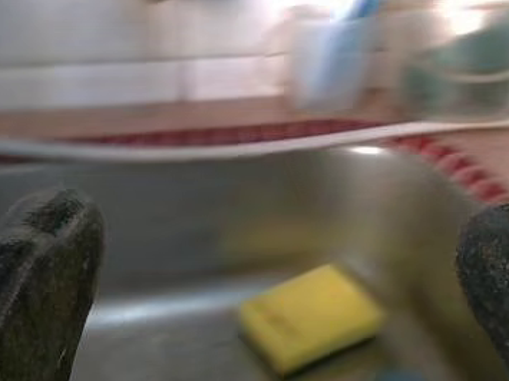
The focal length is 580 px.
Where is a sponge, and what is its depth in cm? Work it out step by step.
Position in the image: (316, 314)
Edge pixels: (252, 343), (364, 293)
Apparent span = sqrt((364 - 252)^2 + (343 - 293)^2) = 123 px
Physical span: about 10.0 cm
Depth = focal length * physical span / apparent span = 580 * 10.0 / 123 = 47.2 cm
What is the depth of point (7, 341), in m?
0.065
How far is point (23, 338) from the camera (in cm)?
6.9
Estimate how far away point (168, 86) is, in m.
0.488
